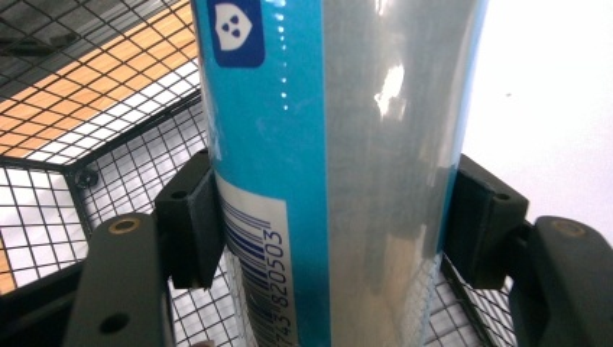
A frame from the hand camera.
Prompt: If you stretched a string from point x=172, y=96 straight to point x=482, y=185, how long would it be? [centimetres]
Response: approximately 21.1 centimetres

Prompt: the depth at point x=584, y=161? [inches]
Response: approximately 7.3 inches

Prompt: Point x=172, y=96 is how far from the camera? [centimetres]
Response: approximately 22.4 centimetres

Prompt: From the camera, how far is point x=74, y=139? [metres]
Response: approximately 0.225 metres

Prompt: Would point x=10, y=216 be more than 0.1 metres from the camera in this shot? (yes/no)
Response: yes

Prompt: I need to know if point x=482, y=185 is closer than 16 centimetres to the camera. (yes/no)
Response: yes

